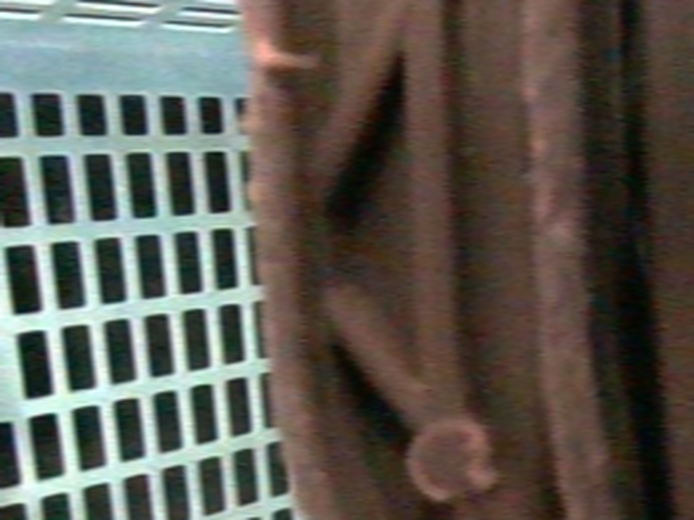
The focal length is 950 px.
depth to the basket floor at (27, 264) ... 30.9 cm.
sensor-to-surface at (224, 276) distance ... 34.3 cm.
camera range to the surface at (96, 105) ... 31.3 cm.
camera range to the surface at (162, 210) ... 33.0 cm.
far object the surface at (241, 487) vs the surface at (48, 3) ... The surface at (241, 487).
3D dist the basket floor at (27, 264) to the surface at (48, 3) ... 8.0 cm.
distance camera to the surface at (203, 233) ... 33.8 cm.
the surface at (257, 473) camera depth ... 34.8 cm.
